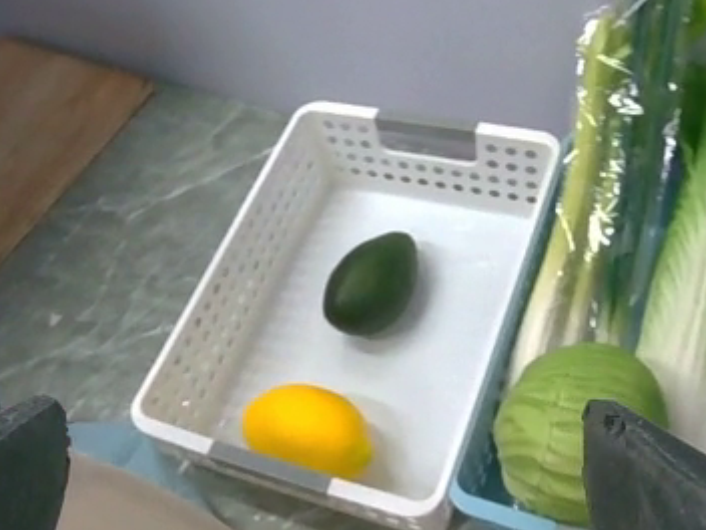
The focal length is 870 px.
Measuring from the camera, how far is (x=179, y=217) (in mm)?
758

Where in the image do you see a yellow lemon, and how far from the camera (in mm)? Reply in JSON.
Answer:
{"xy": [305, 426], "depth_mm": 542}

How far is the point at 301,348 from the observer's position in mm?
652

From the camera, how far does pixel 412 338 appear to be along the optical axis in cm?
63.9

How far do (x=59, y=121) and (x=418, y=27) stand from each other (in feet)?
1.266

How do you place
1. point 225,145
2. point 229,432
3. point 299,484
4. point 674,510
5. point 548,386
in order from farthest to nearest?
point 225,145, point 229,432, point 299,484, point 548,386, point 674,510

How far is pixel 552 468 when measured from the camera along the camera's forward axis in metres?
0.428

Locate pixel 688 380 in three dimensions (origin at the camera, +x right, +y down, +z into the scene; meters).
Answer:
(0.187, 0.065, 0.482)

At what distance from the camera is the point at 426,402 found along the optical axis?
606mm

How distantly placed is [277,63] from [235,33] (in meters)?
0.044

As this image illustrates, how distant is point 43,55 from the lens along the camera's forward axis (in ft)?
3.007

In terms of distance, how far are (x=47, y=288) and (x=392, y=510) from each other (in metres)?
0.400

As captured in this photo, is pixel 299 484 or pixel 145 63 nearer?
pixel 299 484

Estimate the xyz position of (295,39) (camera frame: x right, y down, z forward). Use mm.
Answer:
(-48, -187, 732)

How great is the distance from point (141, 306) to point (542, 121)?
350 mm

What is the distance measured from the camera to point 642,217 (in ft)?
1.739

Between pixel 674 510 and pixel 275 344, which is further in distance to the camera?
pixel 275 344

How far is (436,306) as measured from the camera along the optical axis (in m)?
0.651
